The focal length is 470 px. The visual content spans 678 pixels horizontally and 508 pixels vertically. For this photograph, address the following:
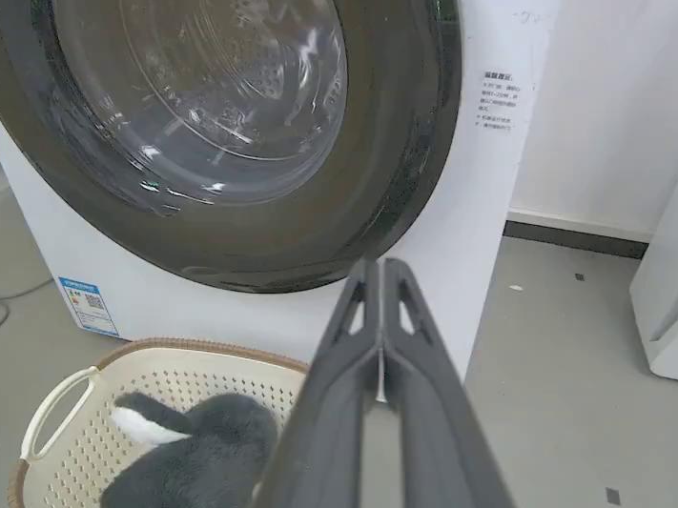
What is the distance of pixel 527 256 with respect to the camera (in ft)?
3.217

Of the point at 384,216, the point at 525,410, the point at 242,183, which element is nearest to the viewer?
the point at 384,216

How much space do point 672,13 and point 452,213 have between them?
594mm

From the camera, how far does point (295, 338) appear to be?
628mm

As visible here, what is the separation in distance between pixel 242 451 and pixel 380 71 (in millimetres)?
429

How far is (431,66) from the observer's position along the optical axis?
33.7 cm

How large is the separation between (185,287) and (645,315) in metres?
0.729

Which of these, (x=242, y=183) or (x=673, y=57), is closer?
(x=242, y=183)

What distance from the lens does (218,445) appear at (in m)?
0.528

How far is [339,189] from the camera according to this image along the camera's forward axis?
1.452ft

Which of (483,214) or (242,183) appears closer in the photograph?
(483,214)

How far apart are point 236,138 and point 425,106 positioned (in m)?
0.242

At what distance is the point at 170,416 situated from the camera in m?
0.536

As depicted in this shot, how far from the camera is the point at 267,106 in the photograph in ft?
1.603

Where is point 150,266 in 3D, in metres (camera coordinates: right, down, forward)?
(-0.244, 0.016, 0.629)

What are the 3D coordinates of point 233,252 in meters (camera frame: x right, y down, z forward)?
(-0.113, -0.003, 0.517)

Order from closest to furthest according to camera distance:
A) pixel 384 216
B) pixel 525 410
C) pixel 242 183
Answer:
pixel 384 216
pixel 242 183
pixel 525 410

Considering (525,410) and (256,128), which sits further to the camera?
(525,410)

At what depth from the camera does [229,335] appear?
0.665 m

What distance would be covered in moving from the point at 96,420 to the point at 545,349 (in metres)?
0.666

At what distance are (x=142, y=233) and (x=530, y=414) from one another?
0.582 m

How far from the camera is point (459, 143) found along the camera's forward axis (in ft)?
1.317

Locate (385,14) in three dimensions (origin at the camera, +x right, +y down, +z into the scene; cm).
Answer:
(3.4, -17.4, 33.7)
